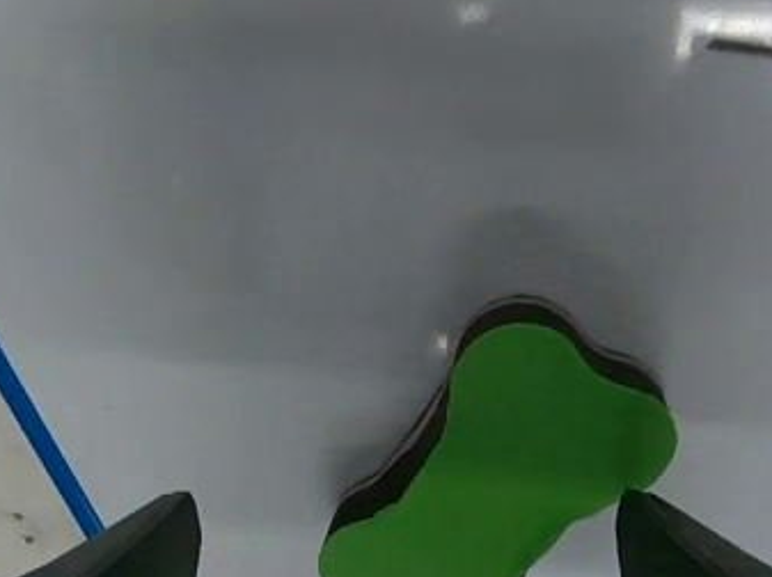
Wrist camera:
Q: How far ahead along the tool axis is the green eraser located at (498, 484) from the TCP, in cm?
A: 1.2 cm
Q: In the left-right direction, how far is the green eraser located at (498, 484) from the fingers, in cm?
A: Right by 1.7 cm
Q: Measure the sideways offset of the whiteboard located at (250, 129) from the jaws. (in cm)
A: Left by 2.7 cm
Q: How far ahead, along the approach direction, is the whiteboard located at (250, 129) from the gripper fingers, in cm?
A: 5.7 cm
